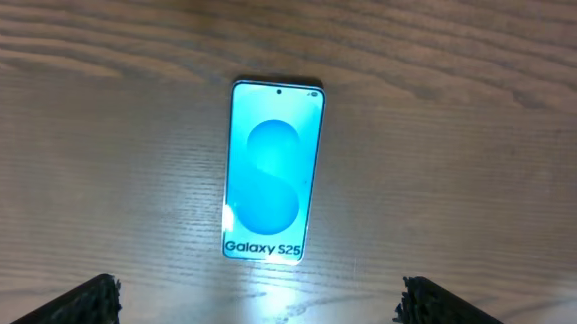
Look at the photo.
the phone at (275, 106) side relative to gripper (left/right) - right
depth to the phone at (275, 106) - 23.9 centimeters
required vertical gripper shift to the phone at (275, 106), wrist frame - 1.6 centimeters up
